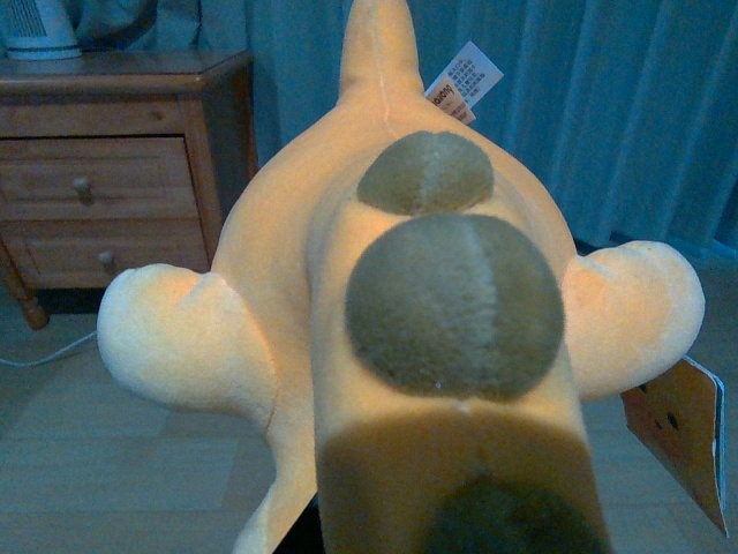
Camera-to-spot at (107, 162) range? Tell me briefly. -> 77.8 cm or so.
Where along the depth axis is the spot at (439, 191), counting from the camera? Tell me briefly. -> 6.3 cm.
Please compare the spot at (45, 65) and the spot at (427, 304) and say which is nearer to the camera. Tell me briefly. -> the spot at (427, 304)
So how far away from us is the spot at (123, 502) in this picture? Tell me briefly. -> Depth: 65.7 cm.
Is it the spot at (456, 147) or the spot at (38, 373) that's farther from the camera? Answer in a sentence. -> I'd go with the spot at (38, 373).
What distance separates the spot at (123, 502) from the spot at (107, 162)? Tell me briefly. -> 54.5 cm
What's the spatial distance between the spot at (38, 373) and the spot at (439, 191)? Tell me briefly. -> Just about 104.1 cm.
